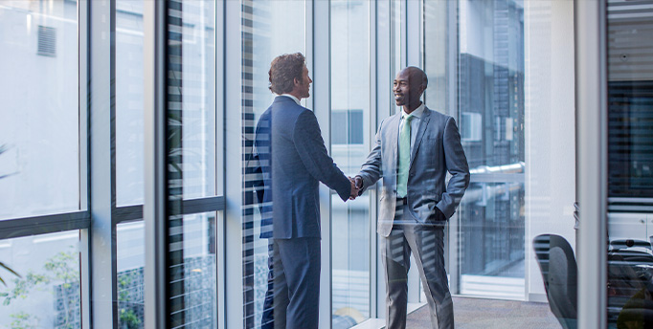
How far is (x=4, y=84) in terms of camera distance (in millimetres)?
2525

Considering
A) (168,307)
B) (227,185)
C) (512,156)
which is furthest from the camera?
(512,156)

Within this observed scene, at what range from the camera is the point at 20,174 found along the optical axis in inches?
101

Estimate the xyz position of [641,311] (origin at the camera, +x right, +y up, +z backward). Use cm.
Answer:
(96, -45, -182)

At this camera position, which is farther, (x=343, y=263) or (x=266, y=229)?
(x=343, y=263)

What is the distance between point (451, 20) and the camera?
3.95m

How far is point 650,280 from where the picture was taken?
6.44ft

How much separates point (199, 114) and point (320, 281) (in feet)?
4.32

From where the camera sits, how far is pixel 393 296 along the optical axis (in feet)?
11.7

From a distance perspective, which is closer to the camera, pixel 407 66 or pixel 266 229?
pixel 266 229

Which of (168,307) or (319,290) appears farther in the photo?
(319,290)

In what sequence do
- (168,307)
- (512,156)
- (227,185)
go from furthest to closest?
(512,156), (227,185), (168,307)

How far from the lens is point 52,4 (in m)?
2.65

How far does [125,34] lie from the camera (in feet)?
8.73

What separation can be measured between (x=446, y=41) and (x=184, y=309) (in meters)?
2.37

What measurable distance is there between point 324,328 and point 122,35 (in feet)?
6.68

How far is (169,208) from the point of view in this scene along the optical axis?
2.39m

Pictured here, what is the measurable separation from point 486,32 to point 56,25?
98.1 inches

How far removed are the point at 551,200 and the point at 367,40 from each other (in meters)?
1.67

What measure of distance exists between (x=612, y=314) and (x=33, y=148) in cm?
233

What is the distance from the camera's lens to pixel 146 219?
92.6 inches

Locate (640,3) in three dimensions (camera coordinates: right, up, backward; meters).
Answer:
(0.93, 0.48, -1.78)

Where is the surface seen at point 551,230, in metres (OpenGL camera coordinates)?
(1.12, -0.33, -2.98)
